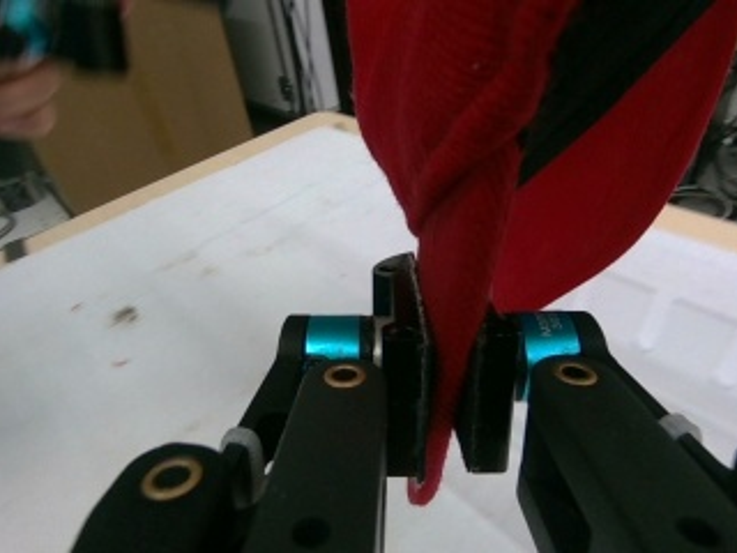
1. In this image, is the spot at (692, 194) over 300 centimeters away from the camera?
no
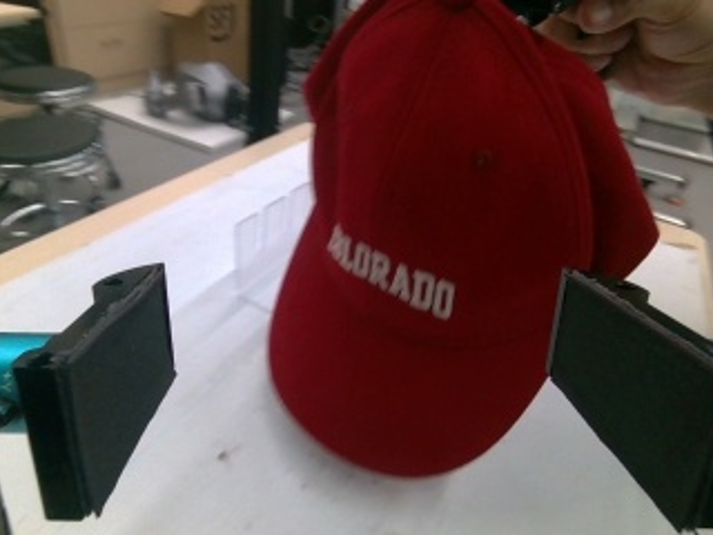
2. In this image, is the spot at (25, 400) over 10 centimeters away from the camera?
no
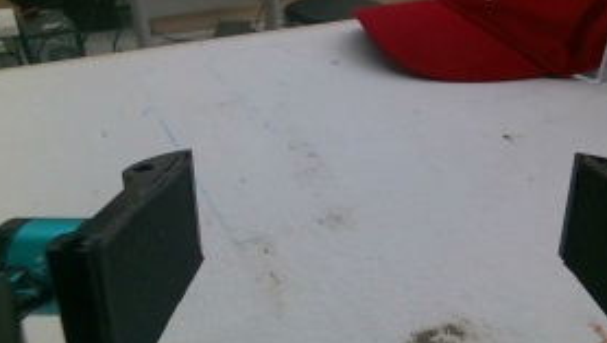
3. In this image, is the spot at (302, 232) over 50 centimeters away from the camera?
no
